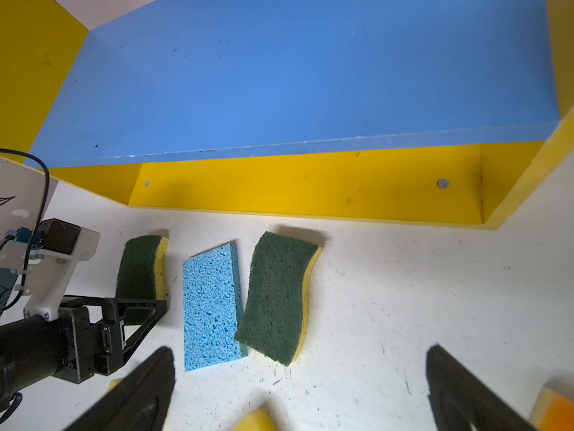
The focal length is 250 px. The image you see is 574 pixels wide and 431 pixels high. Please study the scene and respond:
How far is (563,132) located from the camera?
0.100 m

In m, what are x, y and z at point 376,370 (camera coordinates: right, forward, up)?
(0.079, 0.220, -0.127)

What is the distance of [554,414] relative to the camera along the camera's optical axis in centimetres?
15.5

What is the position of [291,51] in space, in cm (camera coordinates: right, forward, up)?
(0.4, 18.0, 10.8)

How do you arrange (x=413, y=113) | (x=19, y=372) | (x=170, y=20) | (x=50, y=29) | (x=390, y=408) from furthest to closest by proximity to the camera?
(x=50, y=29) → (x=170, y=20) → (x=19, y=372) → (x=390, y=408) → (x=413, y=113)

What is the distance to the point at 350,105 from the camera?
5.66 inches

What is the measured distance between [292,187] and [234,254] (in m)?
0.104

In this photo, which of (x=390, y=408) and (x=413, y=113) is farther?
(x=390, y=408)

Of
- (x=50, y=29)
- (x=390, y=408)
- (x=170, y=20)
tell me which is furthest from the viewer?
(x=50, y=29)

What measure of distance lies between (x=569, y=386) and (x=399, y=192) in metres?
0.176

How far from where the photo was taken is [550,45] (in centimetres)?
10.7

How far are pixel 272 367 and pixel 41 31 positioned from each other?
46.9 centimetres

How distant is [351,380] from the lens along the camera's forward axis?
227mm

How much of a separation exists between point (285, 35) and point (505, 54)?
0.138 m

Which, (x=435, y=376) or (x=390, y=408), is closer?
(x=435, y=376)

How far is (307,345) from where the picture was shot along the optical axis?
0.831ft

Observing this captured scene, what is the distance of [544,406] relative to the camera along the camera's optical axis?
162 millimetres

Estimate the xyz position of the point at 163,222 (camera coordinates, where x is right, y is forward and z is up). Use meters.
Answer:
(-0.190, 0.405, -0.010)

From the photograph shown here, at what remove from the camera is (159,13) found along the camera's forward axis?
29.7 centimetres

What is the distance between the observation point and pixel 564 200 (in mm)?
197

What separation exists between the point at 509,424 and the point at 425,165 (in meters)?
0.223

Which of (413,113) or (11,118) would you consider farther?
(11,118)

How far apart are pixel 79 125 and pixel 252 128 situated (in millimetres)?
240
